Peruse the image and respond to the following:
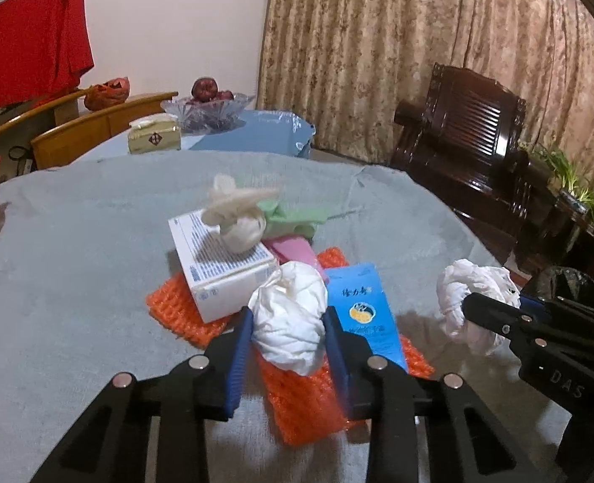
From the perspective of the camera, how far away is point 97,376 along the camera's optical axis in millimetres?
123

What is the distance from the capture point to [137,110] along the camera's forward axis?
0.989 meters

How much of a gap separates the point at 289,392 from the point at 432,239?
0.254 m

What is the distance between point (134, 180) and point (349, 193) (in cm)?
33.7

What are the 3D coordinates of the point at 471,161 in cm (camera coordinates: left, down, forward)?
(-114.0, -53.0, 135.2)

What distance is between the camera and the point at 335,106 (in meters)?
1.969

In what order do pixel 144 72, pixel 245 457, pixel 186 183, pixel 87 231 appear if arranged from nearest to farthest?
pixel 245 457 → pixel 87 231 → pixel 186 183 → pixel 144 72

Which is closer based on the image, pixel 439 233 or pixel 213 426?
pixel 213 426

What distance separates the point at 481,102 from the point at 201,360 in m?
1.947

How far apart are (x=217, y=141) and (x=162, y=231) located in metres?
0.359

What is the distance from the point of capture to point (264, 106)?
2.276 metres

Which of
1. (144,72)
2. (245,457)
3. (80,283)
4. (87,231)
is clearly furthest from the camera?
(144,72)

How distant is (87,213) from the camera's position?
27.4cm

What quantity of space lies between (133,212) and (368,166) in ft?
1.280

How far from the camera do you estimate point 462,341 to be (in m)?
0.134

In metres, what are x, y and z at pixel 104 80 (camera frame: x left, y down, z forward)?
(1.105, -0.959, 0.962)

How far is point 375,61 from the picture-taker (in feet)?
5.288

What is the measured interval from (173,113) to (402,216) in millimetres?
613

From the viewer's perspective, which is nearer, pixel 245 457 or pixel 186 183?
pixel 245 457

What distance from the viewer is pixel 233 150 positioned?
1.632 feet

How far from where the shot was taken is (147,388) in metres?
0.061

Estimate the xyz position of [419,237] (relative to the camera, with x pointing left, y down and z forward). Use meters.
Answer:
(-0.149, -0.005, 0.290)

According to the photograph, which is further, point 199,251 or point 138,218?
point 138,218
